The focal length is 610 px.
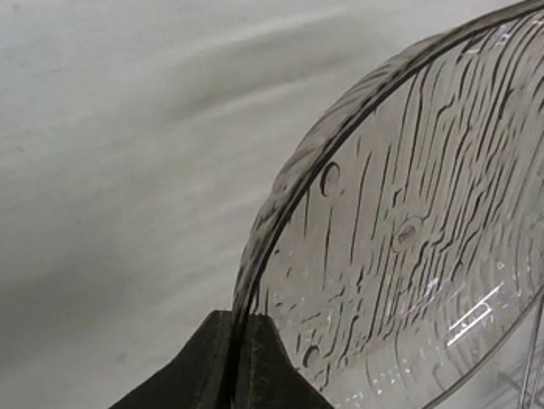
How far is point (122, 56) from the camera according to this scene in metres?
0.177

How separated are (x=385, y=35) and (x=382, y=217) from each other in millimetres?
101

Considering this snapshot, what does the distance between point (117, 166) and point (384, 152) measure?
0.081 metres

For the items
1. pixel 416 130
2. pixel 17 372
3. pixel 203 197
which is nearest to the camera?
pixel 416 130

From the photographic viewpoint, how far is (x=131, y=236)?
0.197 m

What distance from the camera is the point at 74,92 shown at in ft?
0.562

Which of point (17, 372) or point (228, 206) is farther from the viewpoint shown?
point (228, 206)

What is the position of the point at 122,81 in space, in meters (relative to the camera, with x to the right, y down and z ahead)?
(-0.043, -0.035, 0.179)

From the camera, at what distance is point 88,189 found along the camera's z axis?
0.183 meters

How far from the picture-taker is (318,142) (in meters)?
0.136

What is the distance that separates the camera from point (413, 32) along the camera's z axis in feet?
0.817

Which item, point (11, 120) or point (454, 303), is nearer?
point (11, 120)

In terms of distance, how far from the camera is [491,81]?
0.166 metres

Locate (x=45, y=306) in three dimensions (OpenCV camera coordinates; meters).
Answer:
(-0.070, 0.032, 0.186)

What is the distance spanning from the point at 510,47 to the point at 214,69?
0.284 ft

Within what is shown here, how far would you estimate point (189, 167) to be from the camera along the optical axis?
0.663 feet

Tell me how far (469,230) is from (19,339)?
0.146m
